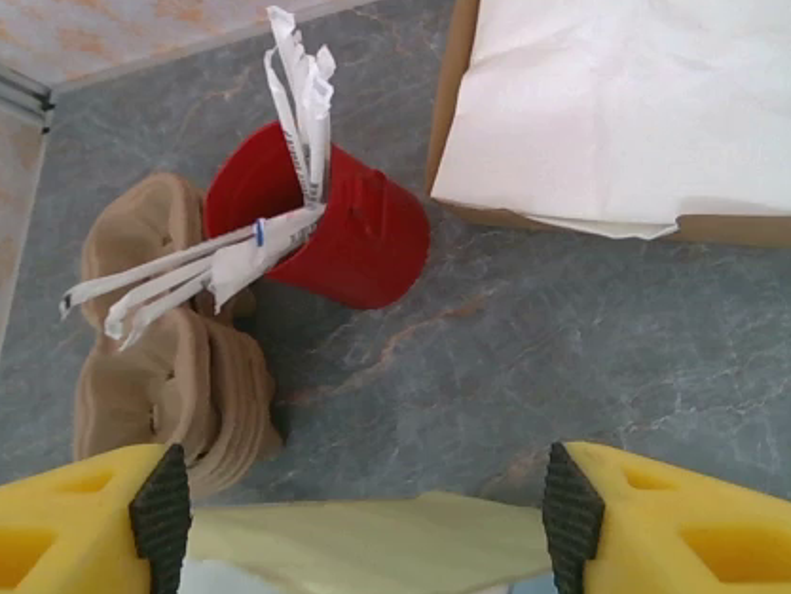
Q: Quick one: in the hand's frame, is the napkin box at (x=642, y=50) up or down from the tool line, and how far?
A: 3.4 cm down
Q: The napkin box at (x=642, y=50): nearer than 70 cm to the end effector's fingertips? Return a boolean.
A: true
